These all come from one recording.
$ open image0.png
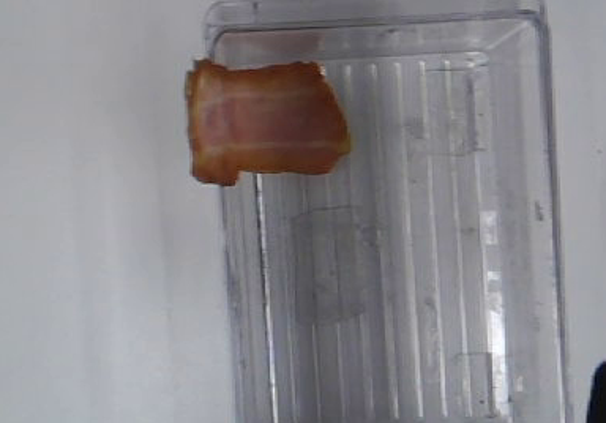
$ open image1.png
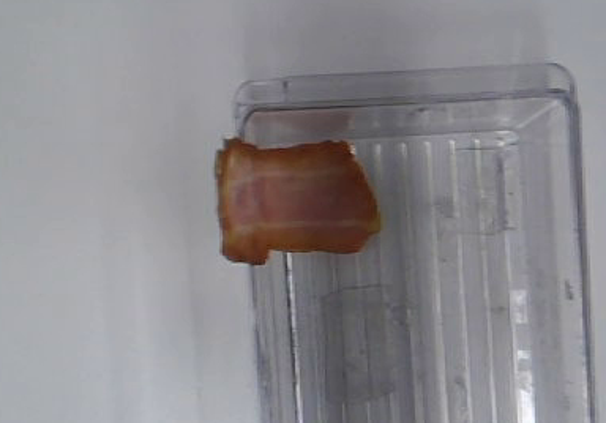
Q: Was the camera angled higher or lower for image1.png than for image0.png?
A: Higher.
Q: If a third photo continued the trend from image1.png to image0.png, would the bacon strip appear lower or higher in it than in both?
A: Higher.
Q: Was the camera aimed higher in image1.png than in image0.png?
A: Yes.
